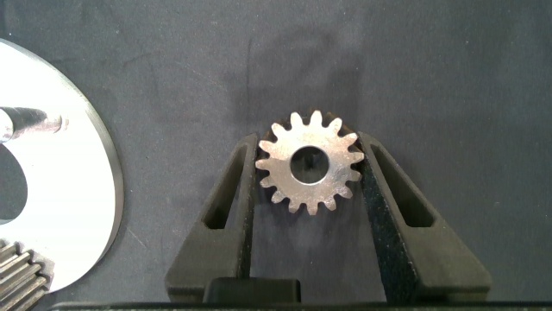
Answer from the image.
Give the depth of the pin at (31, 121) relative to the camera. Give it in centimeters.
11.2 centimetres.

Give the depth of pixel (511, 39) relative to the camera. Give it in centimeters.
11.5 centimetres.

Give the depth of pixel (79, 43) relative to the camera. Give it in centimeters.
12.5 centimetres.

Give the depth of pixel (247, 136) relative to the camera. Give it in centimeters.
11.8 centimetres.

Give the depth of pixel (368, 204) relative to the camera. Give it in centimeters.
10.2 centimetres.

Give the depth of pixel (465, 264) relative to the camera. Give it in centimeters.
6.6 centimetres.

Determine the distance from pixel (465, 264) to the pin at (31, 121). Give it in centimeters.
15.6 centimetres.

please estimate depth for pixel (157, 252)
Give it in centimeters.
15.1 centimetres.

